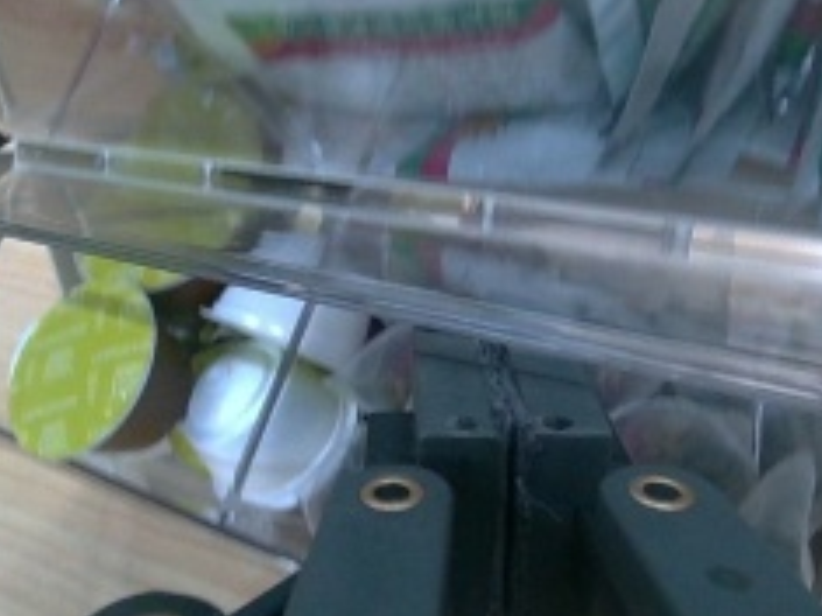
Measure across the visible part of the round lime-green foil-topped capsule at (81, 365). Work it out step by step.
Physical span ≈ 5.0 cm
Endpoints: (66, 457), (95, 284)
Span in pixels = √((95 - 66)² + (457 - 284)²) = 175 px
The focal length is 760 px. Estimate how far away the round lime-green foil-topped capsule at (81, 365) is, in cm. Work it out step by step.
Depth = focal length × physical span / span in pixels = 760 × 5.0 / 175 = 21.7 cm
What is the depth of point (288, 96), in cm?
16.1
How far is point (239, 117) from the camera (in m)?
0.179
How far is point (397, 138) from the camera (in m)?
0.165
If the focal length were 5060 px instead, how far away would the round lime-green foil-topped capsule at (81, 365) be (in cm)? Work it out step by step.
Depth = focal length × physical span / span in pixels = 5060 × 5.0 / 175 = 144.6 cm
